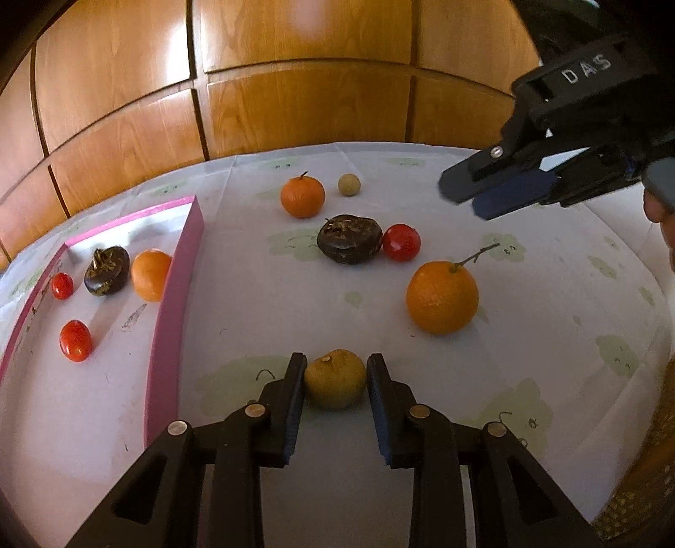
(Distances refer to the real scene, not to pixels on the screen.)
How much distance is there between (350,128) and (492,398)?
1.539 feet

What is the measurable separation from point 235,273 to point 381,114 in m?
0.420

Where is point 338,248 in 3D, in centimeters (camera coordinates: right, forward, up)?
(0.2, 17.0, 3.0)

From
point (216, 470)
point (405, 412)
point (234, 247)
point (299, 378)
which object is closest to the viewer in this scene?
point (216, 470)

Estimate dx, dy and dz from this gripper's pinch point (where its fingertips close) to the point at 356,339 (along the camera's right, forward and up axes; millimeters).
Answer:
(12, 7, 10)

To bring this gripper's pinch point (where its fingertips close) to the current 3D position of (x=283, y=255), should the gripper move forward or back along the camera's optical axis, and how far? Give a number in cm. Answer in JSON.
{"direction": "forward", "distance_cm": 5.6}

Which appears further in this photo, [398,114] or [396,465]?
[398,114]

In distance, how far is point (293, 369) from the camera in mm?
102

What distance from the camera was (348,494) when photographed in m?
0.082

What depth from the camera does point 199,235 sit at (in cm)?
20.0

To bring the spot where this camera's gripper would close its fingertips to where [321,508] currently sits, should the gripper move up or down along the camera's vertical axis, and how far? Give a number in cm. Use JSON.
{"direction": "down", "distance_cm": 5.1}

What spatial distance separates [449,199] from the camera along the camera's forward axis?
10.5 cm

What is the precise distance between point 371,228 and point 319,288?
0.057 m

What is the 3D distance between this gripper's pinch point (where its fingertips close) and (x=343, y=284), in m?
0.055

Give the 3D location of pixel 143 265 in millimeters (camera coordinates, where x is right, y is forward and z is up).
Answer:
(-119, 129, 18)

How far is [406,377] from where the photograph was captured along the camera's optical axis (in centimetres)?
12.1

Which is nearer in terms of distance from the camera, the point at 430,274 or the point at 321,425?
the point at 321,425

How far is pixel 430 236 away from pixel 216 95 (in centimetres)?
40.8

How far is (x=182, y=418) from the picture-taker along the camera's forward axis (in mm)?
100

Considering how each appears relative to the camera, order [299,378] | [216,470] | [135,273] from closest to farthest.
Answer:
[216,470] → [299,378] → [135,273]

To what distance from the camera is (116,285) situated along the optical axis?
0.146 m

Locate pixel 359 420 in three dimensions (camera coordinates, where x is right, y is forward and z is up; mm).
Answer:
(11, 106, -57)

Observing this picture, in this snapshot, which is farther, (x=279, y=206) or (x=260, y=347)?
(x=279, y=206)

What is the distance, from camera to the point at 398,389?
0.297ft

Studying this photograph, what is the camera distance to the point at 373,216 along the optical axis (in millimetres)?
228

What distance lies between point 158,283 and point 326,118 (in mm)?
407

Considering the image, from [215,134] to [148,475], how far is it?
47.7cm
